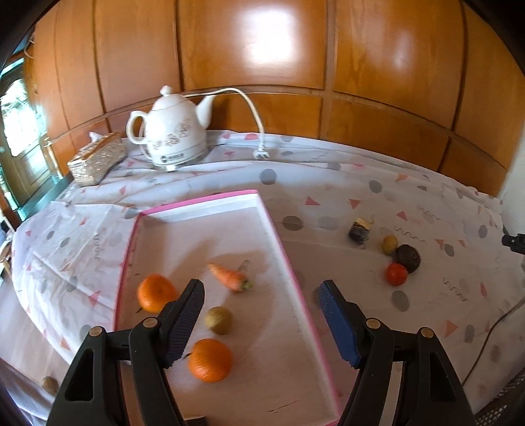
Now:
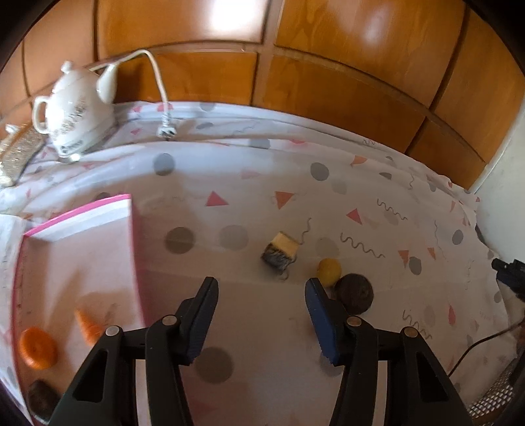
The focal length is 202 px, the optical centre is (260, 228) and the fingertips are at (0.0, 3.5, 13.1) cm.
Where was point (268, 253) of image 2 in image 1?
[354, 228]
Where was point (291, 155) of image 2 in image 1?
[356, 175]
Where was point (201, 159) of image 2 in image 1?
[295, 175]
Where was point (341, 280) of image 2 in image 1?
[398, 248]
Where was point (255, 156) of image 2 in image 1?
[332, 175]
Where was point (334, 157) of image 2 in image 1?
[385, 176]
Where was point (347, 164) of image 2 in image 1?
[394, 181]
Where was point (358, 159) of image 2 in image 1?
[401, 176]
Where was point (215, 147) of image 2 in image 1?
[304, 167]
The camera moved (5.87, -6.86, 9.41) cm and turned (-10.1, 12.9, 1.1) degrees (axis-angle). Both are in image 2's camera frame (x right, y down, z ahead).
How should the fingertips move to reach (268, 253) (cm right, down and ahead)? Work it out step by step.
Match in image 1: (354, 228)
Lens distortion: small
With the camera's turn undone = (354, 228) rotated by (10.1, -12.9, -1.1) degrees = (304, 192)
Disparity in y = 192 - 253 = -61 px
Pixels from centre = 192 - 228 = -36 px
Depth = (focal length * move down - pixels from centre * move ahead) / disparity = (202 * (-6.86) - (-36) * 9.41) / (-61) = (-1385.72 - (-338.76)) / (-61) = -1046.96 / (-61) = 17.2 cm
Right of the camera = (x - centre x) * depth / focal length = (268 - 260) * 17.2 / 202 = 0.7 cm
Down from the camera = (y - centre y) * depth / focal length = (253 - 228) * 17.2 / 202 = 2.1 cm
From the fingertips = (right, down, depth) - fingertips = (0.7, 2.1, 17.2) - (0.0, 3.5, 13.1) = (0.7, -1.4, 4.1) cm
Between the fingers? no
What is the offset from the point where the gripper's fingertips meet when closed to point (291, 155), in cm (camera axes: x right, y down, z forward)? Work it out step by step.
Match in image 1: (356, 175)
Lens distortion: too large to triangulate
Estimated depth ~ 27.1 cm
Right of the camera ~ 4.4 cm
Down from the camera ~ -10.3 cm
From the fingertips = (right, down, depth) - fingertips = (4.4, -10.3, 27.1) - (0.0, 3.5, 13.1) = (4.4, -13.8, 14.0) cm
Between the fingers? no
